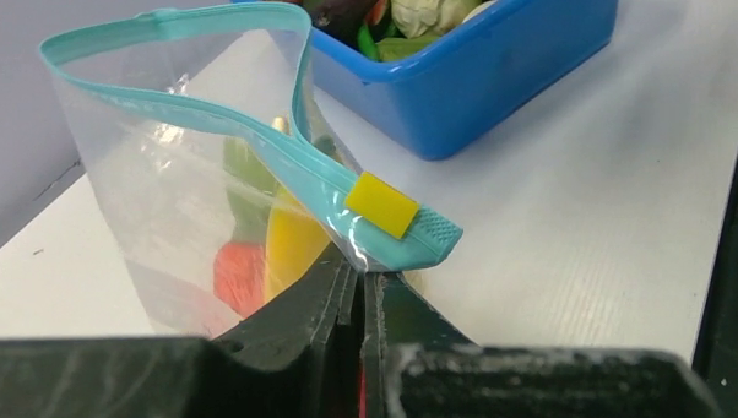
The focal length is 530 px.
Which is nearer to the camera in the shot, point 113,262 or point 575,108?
point 575,108

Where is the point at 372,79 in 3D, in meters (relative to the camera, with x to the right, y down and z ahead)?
(0.003, -0.097, 0.394)

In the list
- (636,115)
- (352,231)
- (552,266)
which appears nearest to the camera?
(352,231)

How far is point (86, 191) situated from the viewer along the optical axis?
659 mm

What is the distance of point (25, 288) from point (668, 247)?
0.603 metres

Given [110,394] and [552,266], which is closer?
[110,394]

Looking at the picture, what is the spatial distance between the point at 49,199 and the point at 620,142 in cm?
66.6

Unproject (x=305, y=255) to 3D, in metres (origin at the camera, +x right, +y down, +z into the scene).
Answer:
(-0.018, 0.014, 0.157)

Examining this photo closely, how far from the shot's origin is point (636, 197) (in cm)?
39.0

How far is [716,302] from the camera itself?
31.9 cm

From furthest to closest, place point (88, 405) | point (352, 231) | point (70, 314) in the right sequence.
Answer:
point (70, 314) → point (352, 231) → point (88, 405)

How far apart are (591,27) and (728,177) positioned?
19.1 centimetres

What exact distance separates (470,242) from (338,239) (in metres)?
0.306

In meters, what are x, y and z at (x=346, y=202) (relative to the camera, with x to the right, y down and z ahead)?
(-0.005, -0.001, 0.116)

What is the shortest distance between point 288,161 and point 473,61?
318 mm

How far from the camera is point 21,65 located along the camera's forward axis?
25.57 inches

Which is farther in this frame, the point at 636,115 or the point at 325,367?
the point at 636,115

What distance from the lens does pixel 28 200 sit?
2.265 feet

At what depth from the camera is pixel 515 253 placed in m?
0.392

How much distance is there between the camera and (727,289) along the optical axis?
0.321 meters

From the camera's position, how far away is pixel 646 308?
0.331m

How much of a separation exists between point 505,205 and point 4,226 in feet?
2.015

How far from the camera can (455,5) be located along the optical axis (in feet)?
1.651
